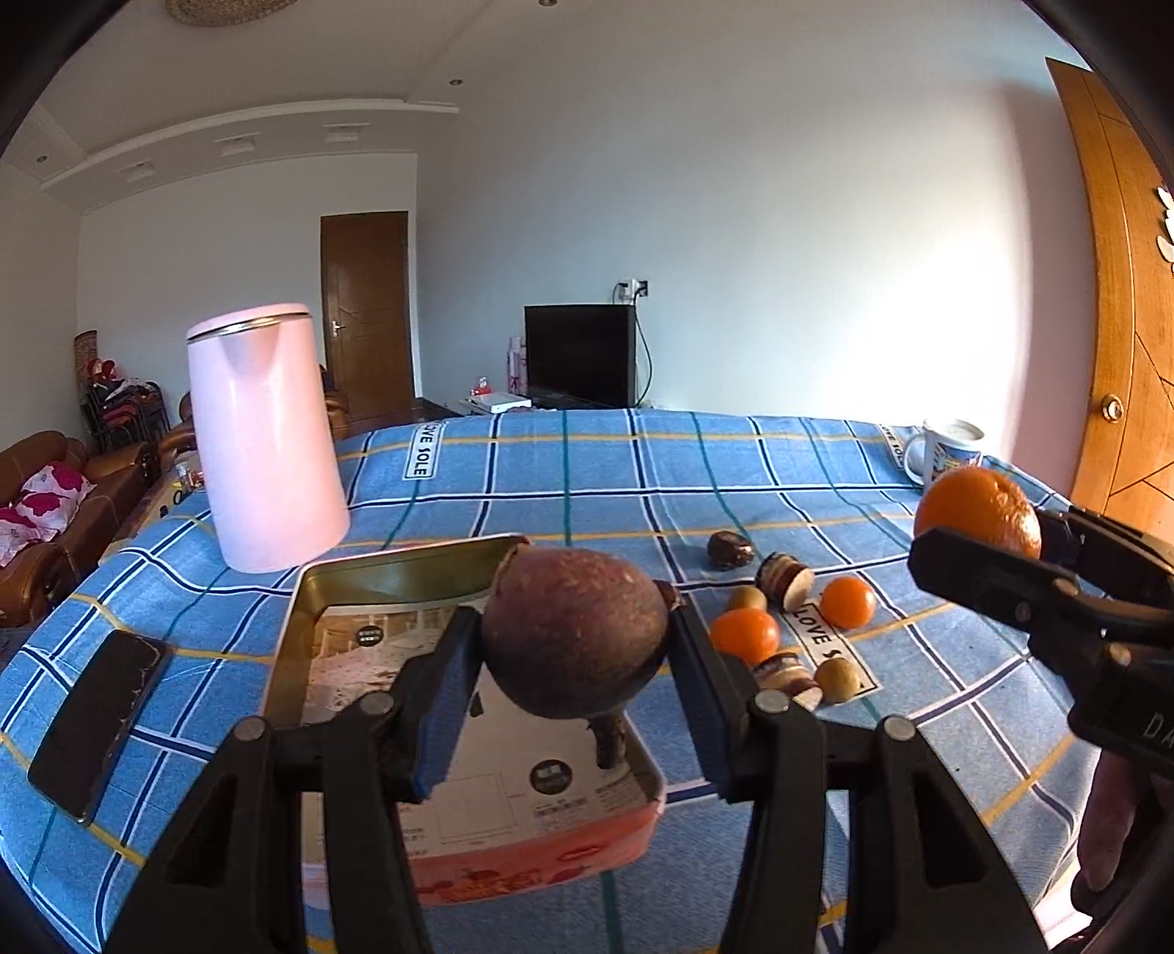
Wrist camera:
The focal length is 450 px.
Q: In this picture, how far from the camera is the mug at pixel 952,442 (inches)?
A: 15.4 inches
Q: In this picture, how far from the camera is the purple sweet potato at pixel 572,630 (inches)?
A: 3.7 inches
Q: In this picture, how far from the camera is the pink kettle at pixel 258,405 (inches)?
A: 10.9 inches
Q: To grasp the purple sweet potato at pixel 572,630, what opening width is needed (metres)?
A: 0.043 metres
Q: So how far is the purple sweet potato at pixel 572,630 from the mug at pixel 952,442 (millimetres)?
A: 551 millimetres
